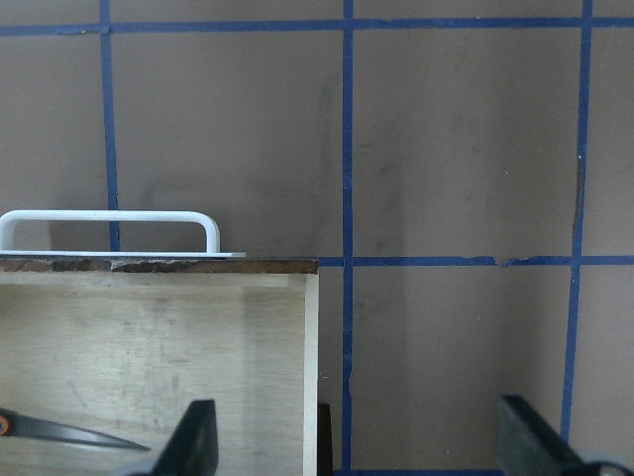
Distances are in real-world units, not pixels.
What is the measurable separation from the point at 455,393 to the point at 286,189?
0.934 feet

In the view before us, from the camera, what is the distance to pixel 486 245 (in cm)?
48.0

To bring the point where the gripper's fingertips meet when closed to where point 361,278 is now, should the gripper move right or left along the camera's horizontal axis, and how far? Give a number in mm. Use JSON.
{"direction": "right", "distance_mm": 30}

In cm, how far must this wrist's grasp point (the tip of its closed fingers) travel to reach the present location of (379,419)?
37.4

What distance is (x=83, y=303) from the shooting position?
1.235ft

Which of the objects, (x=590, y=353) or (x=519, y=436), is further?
(x=590, y=353)

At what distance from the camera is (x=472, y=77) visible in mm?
461

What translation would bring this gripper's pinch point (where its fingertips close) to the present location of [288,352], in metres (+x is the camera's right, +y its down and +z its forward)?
(-0.039, 0.036, 0.216)

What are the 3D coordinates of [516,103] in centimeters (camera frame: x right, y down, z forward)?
(19.7, -13.3, 46.4)

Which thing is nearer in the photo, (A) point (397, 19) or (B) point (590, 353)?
(A) point (397, 19)

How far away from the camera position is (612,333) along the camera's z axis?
1.605ft

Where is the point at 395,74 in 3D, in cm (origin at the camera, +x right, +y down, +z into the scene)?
(7.4, -16.1, 46.2)

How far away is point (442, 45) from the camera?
1.503 ft

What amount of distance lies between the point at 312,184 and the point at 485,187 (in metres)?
0.179

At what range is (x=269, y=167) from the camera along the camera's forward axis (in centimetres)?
47.3

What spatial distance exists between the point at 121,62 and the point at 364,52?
9.67 inches

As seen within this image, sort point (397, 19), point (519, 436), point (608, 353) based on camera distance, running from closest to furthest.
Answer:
point (519, 436) < point (397, 19) < point (608, 353)

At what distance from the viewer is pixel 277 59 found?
46.1 centimetres

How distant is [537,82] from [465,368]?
1.004 ft

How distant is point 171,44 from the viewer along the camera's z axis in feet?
1.510

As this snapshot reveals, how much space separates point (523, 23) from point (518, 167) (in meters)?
0.142

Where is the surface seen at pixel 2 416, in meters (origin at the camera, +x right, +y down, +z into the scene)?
(-0.263, 0.149, 0.372)

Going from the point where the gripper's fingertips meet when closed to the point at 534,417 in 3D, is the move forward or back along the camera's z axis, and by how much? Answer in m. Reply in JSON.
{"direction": "back", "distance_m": 0.033}

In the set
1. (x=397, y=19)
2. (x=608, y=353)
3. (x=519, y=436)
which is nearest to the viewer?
(x=519, y=436)

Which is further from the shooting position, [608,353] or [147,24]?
[608,353]

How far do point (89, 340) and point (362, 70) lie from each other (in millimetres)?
353

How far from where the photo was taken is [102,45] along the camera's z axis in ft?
1.512
